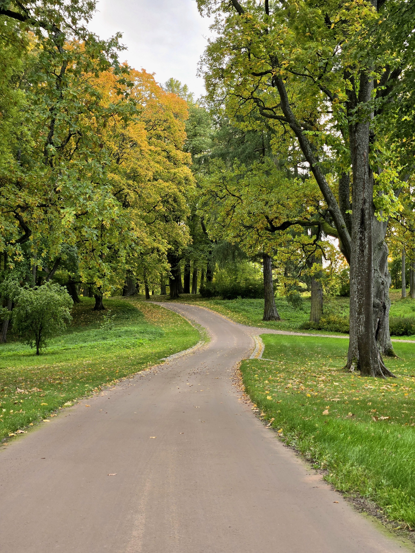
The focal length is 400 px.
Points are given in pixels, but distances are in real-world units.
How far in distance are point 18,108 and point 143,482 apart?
16960 mm

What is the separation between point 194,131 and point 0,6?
3449 centimetres

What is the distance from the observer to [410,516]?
10.5 feet

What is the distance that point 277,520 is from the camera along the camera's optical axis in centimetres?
325

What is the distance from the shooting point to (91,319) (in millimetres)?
30328

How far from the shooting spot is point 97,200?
8.72 metres

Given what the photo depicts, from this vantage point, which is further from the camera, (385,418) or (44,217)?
(44,217)

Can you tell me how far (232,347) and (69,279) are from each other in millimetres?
19708

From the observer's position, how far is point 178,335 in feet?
81.3

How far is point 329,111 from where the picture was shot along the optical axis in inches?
560

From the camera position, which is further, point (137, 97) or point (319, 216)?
point (137, 97)

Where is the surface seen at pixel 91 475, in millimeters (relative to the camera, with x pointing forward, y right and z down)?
(4254, -1250, 2137)

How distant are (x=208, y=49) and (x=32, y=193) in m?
7.96

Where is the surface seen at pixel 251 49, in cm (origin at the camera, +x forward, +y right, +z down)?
(1209, 133, -694)

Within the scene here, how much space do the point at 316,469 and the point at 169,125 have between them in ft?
94.1

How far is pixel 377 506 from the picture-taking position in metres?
3.53

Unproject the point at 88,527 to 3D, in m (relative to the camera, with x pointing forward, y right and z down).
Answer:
(3.15, -0.95, 2.00)

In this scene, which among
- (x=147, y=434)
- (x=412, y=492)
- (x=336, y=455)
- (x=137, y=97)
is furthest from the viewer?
(x=137, y=97)

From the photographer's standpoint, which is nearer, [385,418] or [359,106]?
[385,418]

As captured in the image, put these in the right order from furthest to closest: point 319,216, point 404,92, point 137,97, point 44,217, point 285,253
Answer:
point 137,97, point 285,253, point 319,216, point 44,217, point 404,92

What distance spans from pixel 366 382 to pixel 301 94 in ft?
24.4

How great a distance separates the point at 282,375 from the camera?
11.1 metres

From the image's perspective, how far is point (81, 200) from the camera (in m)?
8.34
